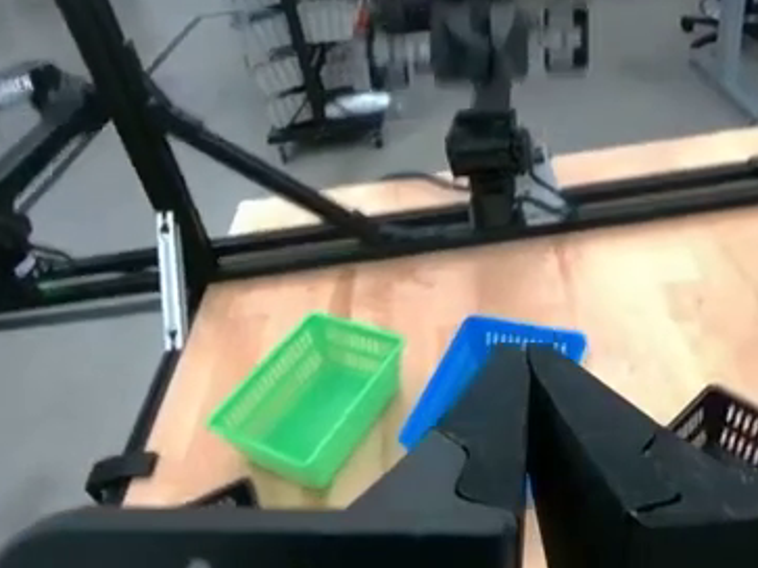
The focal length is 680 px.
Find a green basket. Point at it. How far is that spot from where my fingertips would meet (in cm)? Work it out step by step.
Where the fingertips would meet: at (523, 372), depth: about 10.9 cm
Green basket: at (297, 416), depth: about 62.5 cm
Ahead = object depth - fingertip depth = 62.5 - 10.9 = 51.6 cm
Right of the fingertips: about -15.8 cm
Down from the fingertips: about 12.9 cm
Straight-line distance = sqrt(ahead^2 + right^2 + down^2) = sqrt(51.6^2 + (-15.8)^2 + 12.9^2) = 55.5 cm
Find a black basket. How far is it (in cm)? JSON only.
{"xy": [742, 437], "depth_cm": 51.7}
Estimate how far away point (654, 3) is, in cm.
397.5
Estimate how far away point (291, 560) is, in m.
0.035
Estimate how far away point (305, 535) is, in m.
0.035
